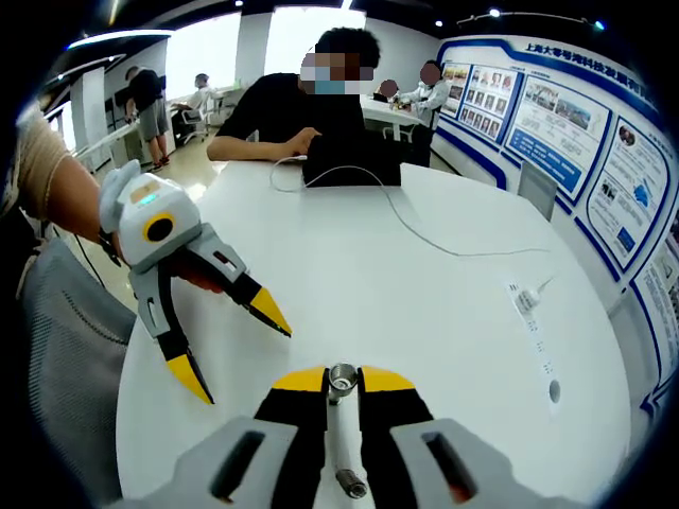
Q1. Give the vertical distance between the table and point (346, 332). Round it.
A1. Its height is 0.00 m.

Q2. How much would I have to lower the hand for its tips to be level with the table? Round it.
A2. The drop is 0.09 m.

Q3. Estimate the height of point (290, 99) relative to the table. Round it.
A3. It's 0.15 m up.

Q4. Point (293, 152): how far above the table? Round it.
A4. It's 0.03 m up.

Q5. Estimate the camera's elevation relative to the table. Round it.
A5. The camera is at 0.22 m.

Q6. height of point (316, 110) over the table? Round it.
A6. Its height is 0.12 m.

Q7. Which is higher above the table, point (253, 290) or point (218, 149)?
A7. Point (253, 290) is higher.

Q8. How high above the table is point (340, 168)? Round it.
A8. Its height is 0.04 m.

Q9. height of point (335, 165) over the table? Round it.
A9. Its height is 0.04 m.

